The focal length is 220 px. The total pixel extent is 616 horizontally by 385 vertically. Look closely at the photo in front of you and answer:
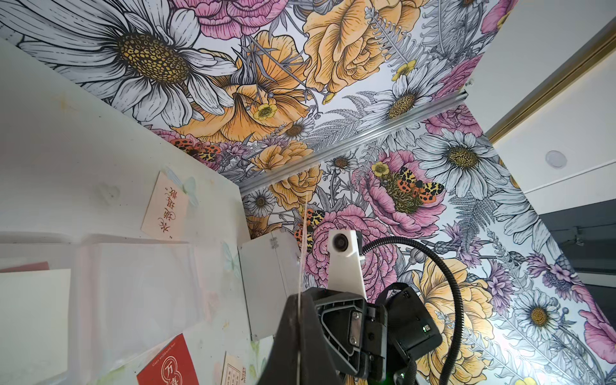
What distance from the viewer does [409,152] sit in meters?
0.82

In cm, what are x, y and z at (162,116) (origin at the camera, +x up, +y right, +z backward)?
(14.4, -30.8, -47.7)

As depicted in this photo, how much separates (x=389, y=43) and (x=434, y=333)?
0.54 meters

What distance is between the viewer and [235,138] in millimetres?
626

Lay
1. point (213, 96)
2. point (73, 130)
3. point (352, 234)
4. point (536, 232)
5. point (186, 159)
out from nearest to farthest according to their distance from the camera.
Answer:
point (352, 234) < point (73, 130) < point (213, 96) < point (186, 159) < point (536, 232)

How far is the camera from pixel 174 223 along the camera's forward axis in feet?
1.49

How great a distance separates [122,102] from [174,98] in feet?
0.30

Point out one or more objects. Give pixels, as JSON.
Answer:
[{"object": "cream card", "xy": [301, 260]}]

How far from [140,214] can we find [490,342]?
3.106ft

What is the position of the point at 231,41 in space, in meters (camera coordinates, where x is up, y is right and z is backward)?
(0.240, -0.124, -0.382)

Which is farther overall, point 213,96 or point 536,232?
point 536,232

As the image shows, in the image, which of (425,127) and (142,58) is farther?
(425,127)

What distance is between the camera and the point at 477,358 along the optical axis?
623 mm

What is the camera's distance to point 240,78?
45.4 cm

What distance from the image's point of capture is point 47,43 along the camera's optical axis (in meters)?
0.30

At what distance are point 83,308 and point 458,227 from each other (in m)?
0.91

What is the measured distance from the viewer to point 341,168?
2.808ft

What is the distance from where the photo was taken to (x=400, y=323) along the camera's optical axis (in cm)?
27.4
